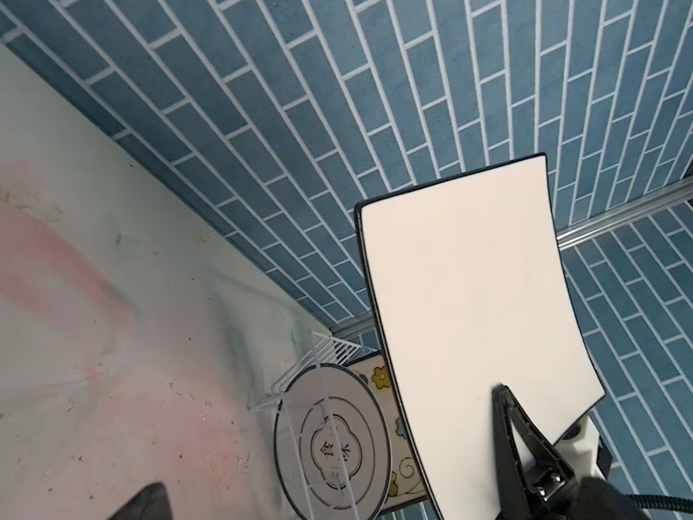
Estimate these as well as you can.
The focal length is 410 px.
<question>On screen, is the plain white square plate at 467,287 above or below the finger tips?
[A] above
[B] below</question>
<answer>A</answer>
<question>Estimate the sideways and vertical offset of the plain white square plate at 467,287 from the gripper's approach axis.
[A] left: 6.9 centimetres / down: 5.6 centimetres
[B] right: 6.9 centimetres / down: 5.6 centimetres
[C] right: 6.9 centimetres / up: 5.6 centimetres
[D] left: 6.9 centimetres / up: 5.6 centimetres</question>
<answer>B</answer>
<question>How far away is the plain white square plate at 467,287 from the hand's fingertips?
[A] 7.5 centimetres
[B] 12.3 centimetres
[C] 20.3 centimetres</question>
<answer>C</answer>
